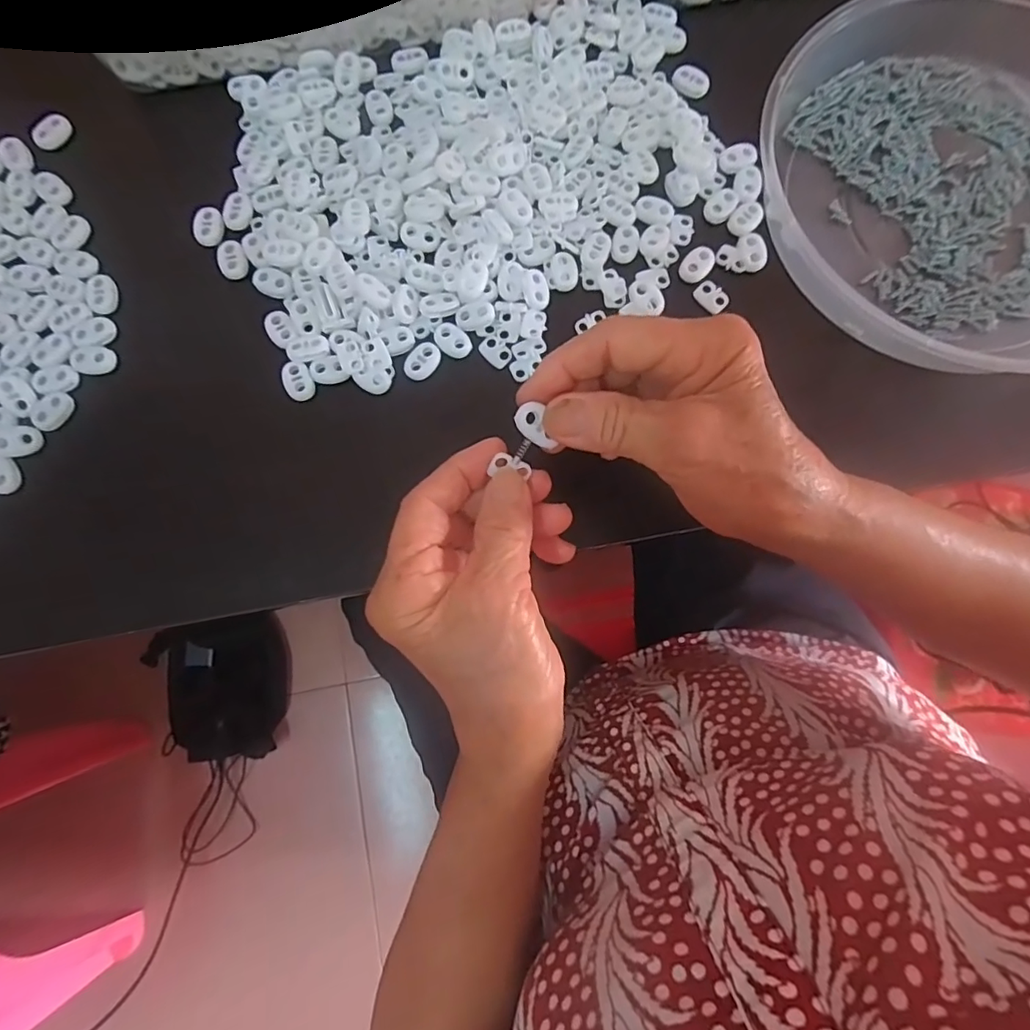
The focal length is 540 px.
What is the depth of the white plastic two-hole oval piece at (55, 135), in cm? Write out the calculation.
Opposite edges: (37, 147), (67, 118)
Real size ≈ 2.4 cm
Size in pixels = √((67 − 37)² + (147 − 118)²) = 42 px
Depth = focal length × real size ÷ size in pixels = 540 × 2.4 ÷ 42 = 30.9 cm
